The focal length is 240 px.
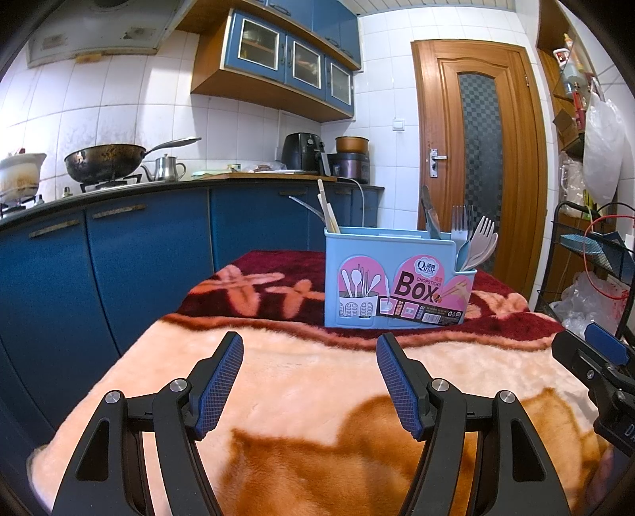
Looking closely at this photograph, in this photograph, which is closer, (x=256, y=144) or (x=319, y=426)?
(x=319, y=426)

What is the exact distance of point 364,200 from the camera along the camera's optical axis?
1.438 meters

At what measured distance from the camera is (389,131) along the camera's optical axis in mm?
1422

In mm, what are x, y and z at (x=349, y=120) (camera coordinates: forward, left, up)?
(1565, -278, 1125)

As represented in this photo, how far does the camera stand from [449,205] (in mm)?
1267

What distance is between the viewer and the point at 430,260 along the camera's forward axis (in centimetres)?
24.3

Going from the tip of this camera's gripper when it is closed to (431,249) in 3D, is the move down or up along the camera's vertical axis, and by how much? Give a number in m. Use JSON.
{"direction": "up", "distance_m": 0.058}

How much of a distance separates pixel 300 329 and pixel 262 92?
1315mm

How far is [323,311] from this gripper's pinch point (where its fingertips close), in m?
0.183

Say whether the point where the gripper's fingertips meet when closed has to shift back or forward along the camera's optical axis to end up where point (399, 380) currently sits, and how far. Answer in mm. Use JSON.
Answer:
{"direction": "back", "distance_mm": 47}

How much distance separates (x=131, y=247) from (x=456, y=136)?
64.04 inches

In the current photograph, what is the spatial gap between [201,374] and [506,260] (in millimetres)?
1625

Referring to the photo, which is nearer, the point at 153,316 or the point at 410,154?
the point at 153,316

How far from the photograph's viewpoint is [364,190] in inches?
55.52

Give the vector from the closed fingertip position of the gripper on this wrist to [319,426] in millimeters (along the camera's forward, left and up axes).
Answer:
(16, -5, -72)

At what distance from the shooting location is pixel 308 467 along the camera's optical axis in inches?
4.49

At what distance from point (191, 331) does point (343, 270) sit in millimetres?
184

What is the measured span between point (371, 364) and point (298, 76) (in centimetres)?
142.4

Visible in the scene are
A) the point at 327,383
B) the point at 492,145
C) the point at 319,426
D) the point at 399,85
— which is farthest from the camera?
the point at 399,85

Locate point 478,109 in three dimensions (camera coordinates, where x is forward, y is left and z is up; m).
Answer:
(0.974, -0.997, 0.975)

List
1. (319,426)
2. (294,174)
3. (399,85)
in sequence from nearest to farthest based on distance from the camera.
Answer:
(319,426) → (294,174) → (399,85)

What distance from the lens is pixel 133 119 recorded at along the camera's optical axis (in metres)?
0.722

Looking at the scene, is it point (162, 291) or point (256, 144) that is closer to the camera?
point (162, 291)

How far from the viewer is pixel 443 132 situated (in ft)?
3.743

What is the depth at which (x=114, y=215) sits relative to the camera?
452 mm

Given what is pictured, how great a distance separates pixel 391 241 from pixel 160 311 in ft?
2.168

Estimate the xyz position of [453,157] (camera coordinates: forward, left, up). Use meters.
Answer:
(1.161, -0.832, 0.674)
